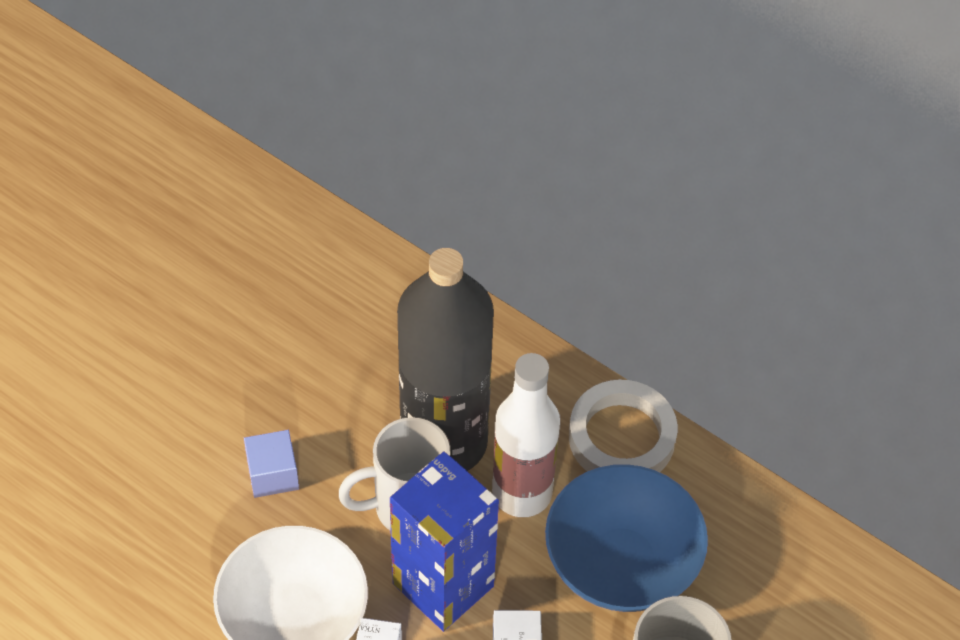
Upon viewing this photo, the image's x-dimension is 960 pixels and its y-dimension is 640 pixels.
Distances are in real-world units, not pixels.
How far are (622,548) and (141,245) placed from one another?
61.5 centimetres

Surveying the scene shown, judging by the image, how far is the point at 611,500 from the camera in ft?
6.401

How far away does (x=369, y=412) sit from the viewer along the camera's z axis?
2019 millimetres

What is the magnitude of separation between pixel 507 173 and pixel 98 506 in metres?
1.495

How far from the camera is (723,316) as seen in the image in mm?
3176

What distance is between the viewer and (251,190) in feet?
7.119

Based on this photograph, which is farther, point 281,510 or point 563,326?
point 563,326

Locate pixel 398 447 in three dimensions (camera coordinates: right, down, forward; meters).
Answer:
(-0.079, 0.123, 1.929)

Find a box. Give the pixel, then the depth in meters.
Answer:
(443, 540), 1.743 meters

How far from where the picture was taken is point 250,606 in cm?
189.3

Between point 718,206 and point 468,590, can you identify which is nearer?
point 468,590

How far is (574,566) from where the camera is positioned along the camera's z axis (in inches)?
75.49

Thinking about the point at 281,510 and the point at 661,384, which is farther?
the point at 661,384

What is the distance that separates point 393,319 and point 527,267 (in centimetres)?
115.4

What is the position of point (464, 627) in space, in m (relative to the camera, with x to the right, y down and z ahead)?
(-0.015, 0.292, 1.892)

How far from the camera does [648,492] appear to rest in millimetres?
1946

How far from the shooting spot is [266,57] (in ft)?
11.327

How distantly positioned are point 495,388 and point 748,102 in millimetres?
1517
